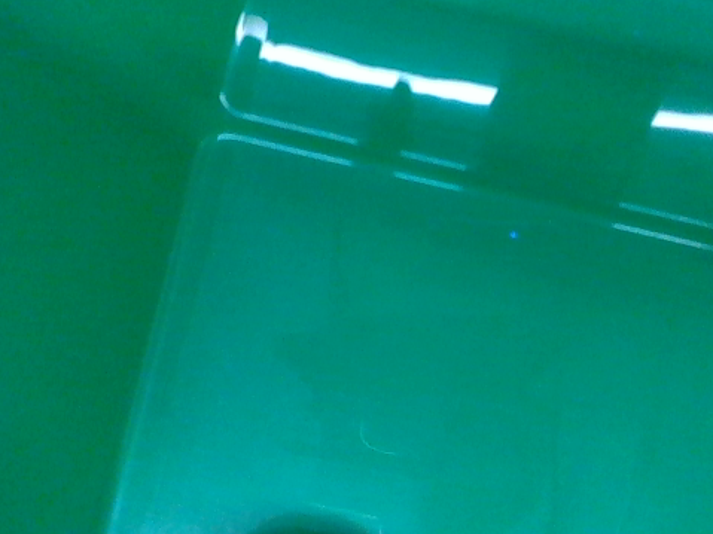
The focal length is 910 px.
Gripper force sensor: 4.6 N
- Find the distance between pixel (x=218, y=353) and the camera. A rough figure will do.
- 0.28 m
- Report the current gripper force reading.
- 4.6 N
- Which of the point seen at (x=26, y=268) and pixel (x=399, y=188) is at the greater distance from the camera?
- Pixel (x=399, y=188)
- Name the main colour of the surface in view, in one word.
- Green
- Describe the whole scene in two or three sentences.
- The view is filled by a smooth, glossy green surface with a raised or recessed panel that has a rounded corner. Bright white reflections run along the ridge near the top, and a tiny blue dot shows on the surface. A dark shape is partly visible at the bottom edge.
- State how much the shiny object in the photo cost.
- Can't tell from the photo.
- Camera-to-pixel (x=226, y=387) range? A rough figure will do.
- 0.28 m
